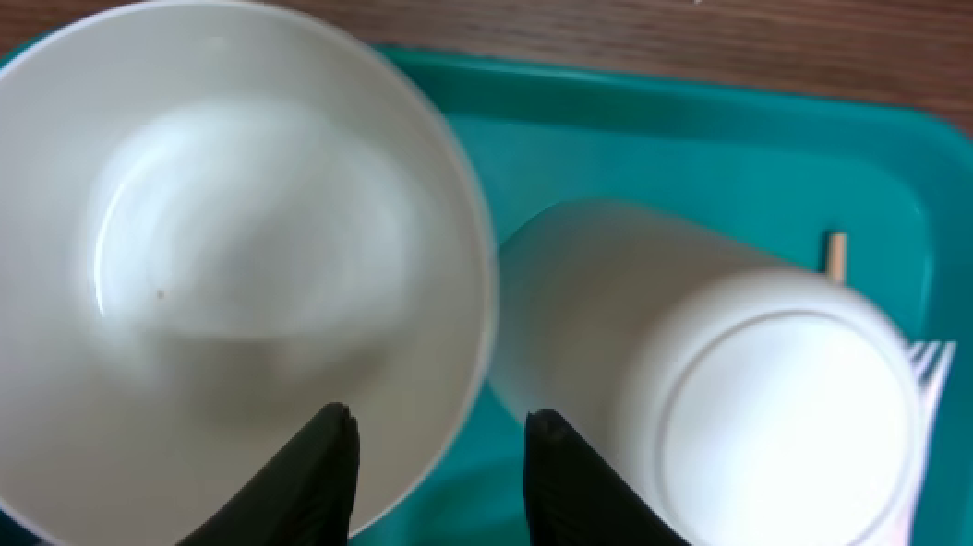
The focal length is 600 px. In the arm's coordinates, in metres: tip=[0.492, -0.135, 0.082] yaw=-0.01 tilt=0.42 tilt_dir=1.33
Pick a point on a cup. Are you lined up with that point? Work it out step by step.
Cup: pixel (196, 257)
Going straight down, the gripper lands at: (416, 346)
Offset right in the image ≈ -0.058 m
Offset up in the image ≈ 0.020 m
Image right, in the arm's axes = (cos(yaw), sin(yaw)) = (cos(-0.01), sin(-0.01)) = (1.000, -0.010)
Image up, in the arm's axes = (-sin(yaw), cos(yaw)) = (0.010, 1.000)
Move = offset right × image right + offset up × image up = -0.058 × (1.000, -0.010) + 0.020 × (0.010, 1.000) = (-0.058, 0.021) m
Goal = tip + move = (0.492, -0.135) + (-0.058, 0.021) = (0.434, -0.114) m
Length of the move = √((-0.058)² + 0.021²) = 0.062 m
Lined up (within 0.02 m)? 0.062 ≥ 0.02, so no
